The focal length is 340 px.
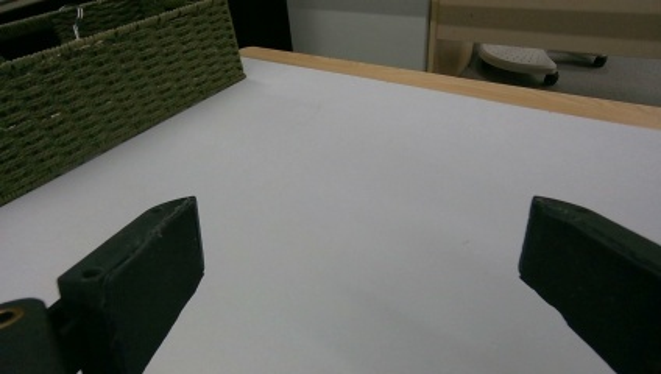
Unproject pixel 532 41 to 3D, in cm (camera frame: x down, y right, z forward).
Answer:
(-54.0, 75.2, 124.9)

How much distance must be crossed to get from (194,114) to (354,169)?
0.263 m

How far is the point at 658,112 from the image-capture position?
0.376m

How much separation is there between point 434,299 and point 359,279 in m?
0.050

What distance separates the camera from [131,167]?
377 mm

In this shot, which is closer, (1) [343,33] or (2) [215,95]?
(2) [215,95]

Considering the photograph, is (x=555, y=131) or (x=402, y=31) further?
(x=402, y=31)

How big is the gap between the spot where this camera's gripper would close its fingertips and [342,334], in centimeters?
12.4

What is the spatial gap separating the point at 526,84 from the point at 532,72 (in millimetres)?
61

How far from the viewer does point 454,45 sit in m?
1.622

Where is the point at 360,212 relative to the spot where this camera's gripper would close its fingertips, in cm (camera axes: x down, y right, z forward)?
(1.5, 1.7, 17.0)

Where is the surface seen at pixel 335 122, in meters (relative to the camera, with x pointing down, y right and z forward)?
(-0.076, 0.007, 0.402)

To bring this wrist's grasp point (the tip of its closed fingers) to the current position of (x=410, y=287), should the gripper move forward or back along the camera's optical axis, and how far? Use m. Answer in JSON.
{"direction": "forward", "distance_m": 0.110}

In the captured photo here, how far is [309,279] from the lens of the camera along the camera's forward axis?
0.237 meters

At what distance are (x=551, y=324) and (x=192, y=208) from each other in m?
0.209

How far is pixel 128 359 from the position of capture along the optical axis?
6.4 centimetres

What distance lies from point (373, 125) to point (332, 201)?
131 mm

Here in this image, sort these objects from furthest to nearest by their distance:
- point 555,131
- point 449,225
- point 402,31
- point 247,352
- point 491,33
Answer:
1. point 402,31
2. point 491,33
3. point 555,131
4. point 449,225
5. point 247,352

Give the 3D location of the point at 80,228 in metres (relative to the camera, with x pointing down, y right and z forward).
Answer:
(0.038, -0.227, 0.306)

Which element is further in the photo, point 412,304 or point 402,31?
point 402,31

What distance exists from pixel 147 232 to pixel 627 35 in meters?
1.517

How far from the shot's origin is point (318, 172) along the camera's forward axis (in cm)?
33.1

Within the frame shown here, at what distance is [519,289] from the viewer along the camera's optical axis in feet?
0.697

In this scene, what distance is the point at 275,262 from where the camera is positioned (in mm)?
251

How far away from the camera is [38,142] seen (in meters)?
0.354

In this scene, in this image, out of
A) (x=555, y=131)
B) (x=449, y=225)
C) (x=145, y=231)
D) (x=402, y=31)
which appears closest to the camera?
(x=145, y=231)

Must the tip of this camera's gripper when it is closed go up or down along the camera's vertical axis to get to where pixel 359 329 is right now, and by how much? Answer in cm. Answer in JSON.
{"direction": "down", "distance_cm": 8.0}
